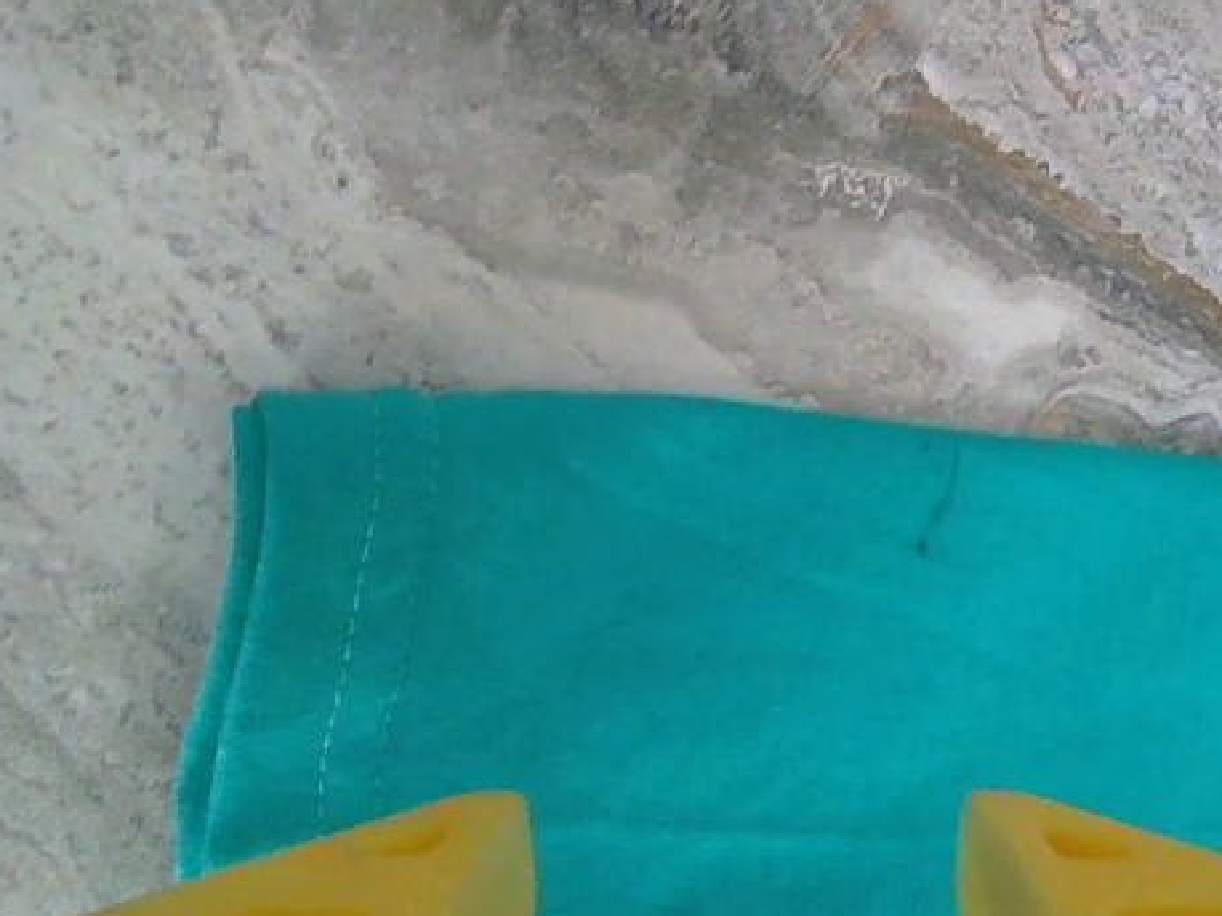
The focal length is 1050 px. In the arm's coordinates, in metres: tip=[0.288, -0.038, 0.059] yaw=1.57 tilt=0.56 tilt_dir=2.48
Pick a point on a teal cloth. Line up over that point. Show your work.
Teal cloth: pixel (744, 640)
Spot straight below the gripper: (637, 742)
Error right in the image ≈ 0.014 m
Error up in the image ≈ 0.011 m
Image right, in the arm's axes = (cos(yaw), sin(yaw)) = (cos(1.57), sin(1.57)) = (0.001, 1.000)
Image up, in the arm's axes = (-sin(yaw), cos(yaw)) = (-1.000, 0.001)
Move = error right · image right + error up · image up = 0.014 · (0.001, 1.000) + 0.011 · (-1.000, 0.001) = (-0.011, 0.014) m
Goal = tip + move = (0.288, -0.038) + (-0.011, 0.014) = (0.277, -0.024) m
Distance to move = √((-0.011)² + 0.014²) = 0.018 m
Lined up to begin with (within 0.02 m)? 0.018 < 0.02, so yes
